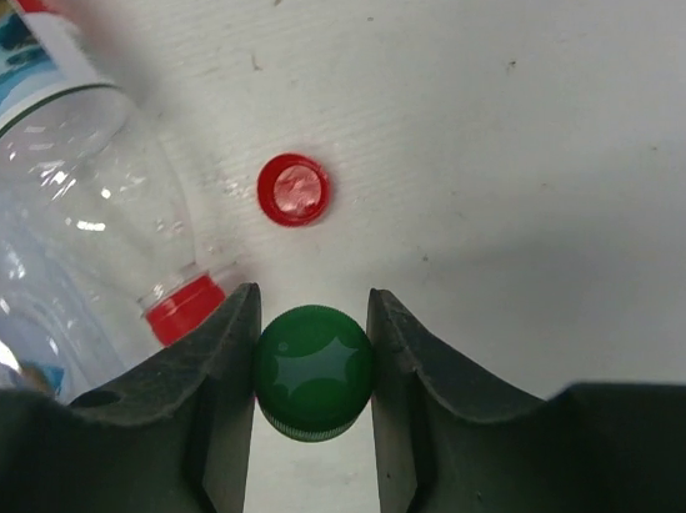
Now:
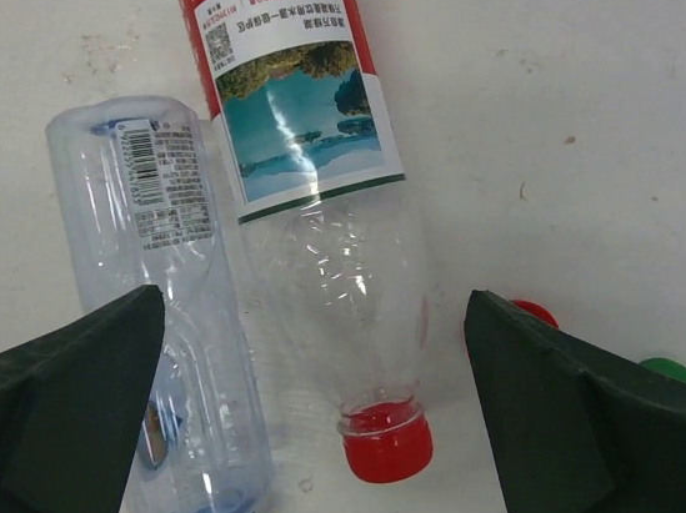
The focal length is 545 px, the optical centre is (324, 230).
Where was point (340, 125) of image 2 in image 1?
[9, 61]
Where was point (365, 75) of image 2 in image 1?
[27, 14]
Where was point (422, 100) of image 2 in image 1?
[143, 22]
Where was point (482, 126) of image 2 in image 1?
[200, 22]
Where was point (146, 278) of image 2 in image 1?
out of view
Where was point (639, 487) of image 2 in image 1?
on the gripper
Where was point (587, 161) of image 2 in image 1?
[299, 12]
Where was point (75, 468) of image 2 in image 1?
on the gripper
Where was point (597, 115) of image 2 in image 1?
out of view
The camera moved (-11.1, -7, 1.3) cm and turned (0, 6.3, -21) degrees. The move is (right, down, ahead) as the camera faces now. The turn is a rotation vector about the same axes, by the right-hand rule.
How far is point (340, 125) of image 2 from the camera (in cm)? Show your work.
In image 1: (9, 61)
Lens distortion: small
Corrected for the turn = (9, 61) rotated by (0, -6.3, 21) degrees = (15, -70)
Parallax in x = 15 - 340 = -325 px
Pixels from centre = 15 - 324 = -309 px
Depth = (focal length * move right - pixels from centre * move ahead) / parallax = (545 * (-11.1) - (-309) * 1.3) / (-325) = (-6049.5 - (-401.7)) / (-325) = -5647.8 / (-325) = 17.4 cm
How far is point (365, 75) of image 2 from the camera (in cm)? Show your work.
In image 1: (27, 14)
Lens distortion: small
Corrected for the turn = (27, 14) rotated by (0, -6.3, 21) degrees = (52, -108)
Parallax in x = 52 - 365 = -313 px
Pixels from centre = 52 - 324 = -272 px
Depth = (focal length * move right - pixels from centre * move ahead) / parallax = (545 * (-11.1) - (-272) * 1.3) / (-313) = (-6049.5 - (-353.6)) / (-313) = -5695.9 / (-313) = 18.2 cm
